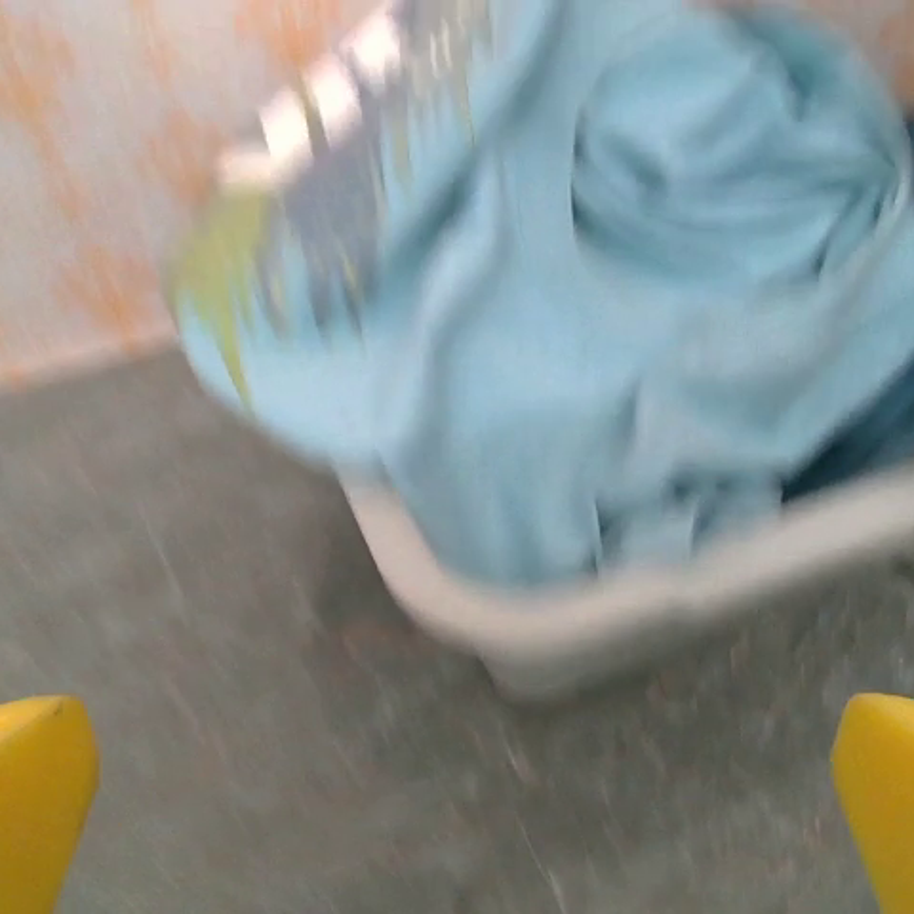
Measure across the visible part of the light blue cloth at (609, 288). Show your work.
Physical size ~ 13.7 cm
Edge pixels: (475, 159), (798, 468)
Size in the image = sqrt((798 - 475)**2 + (468 - 159)**2) = 447 px
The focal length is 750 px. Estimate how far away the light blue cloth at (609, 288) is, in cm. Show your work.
Depth = focal length * physical size / size in the image = 750 * 13.7 / 447 = 23.0 cm
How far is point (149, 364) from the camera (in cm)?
44.6
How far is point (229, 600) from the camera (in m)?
0.31
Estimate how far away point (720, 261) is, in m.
0.24
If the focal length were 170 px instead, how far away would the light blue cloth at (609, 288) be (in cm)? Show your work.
Depth = focal length * physical size / size in the image = 170 * 13.7 / 447 = 5.2 cm
